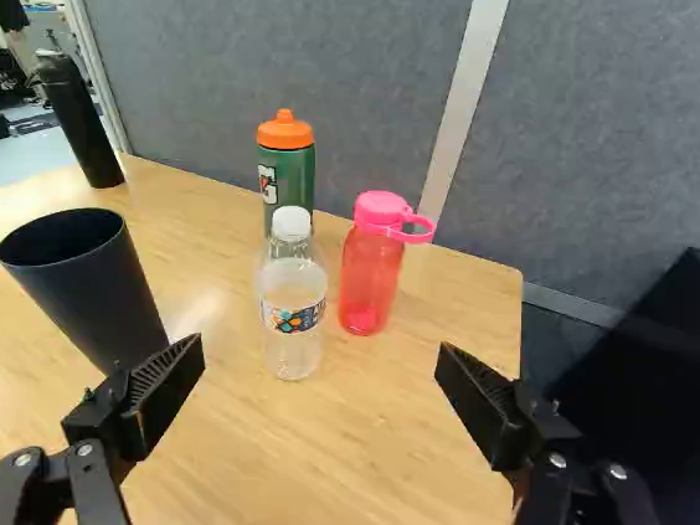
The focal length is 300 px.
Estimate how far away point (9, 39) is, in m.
3.880
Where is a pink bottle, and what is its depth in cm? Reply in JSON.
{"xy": [375, 241], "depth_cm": 29.6}
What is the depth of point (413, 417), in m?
0.306
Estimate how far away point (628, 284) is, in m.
0.459
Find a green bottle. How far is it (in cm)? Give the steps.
Position in the image: (287, 155)
Opposite edges: (258, 173), (314, 171)
Size in pixels = √((314 − 258)² + (173 − 171)²) = 56 px
Actual size ≈ 7.1 cm
Depth = focal length × actual size / size in pixels = 300 × 7.1 / 56 = 38.0 cm
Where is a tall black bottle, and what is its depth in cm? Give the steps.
Position in the image: (66, 89)
Opposite edges: (61, 125), (94, 110)
Size in pixels = √((94 − 61)² + (125 − 110)²) = 36 px
Actual size ≈ 6.9 cm
Depth = focal length × actual size / size in pixels = 300 × 6.9 / 36 = 57.5 cm
